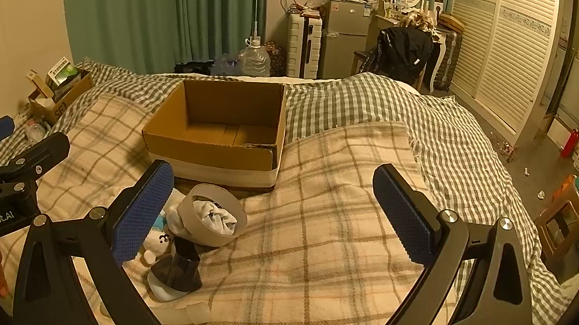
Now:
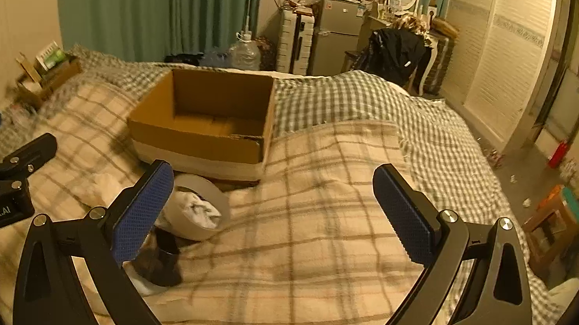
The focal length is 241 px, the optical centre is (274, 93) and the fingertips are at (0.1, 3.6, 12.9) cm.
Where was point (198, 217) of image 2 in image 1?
[216, 224]
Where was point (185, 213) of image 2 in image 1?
[203, 221]
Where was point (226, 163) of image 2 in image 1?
[240, 171]
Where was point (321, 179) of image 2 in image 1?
[333, 183]
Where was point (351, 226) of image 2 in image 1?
[363, 228]
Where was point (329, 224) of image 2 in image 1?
[341, 227]
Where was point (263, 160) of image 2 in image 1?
[276, 167]
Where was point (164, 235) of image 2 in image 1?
[183, 243]
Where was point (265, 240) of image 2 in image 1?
[280, 244]
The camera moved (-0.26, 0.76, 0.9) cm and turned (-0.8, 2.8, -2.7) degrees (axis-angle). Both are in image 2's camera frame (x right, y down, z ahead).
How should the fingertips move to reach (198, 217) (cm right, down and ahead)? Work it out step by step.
In image 1: (216, 224)
Lens distortion: too large to triangulate
Estimated depth ~ 24.2 cm
Right of the camera ~ -8.7 cm
Down from the camera ~ 14.4 cm
Offset = (right, down, depth) - fingertips = (-8.7, 14.4, 24.2) - (0.1, 3.6, 12.9) = (-8.8, 10.8, 11.3) cm
Between the fingers? no
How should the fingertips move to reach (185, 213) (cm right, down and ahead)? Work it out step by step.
In image 1: (203, 221)
Lens distortion: too large to triangulate
Estimated depth ~ 23.4 cm
Right of the camera ~ -10.0 cm
Down from the camera ~ 13.5 cm
Offset = (right, down, depth) - fingertips = (-10.0, 13.5, 23.4) - (0.1, 3.6, 12.9) = (-10.1, 9.9, 10.5) cm
Between the fingers? no
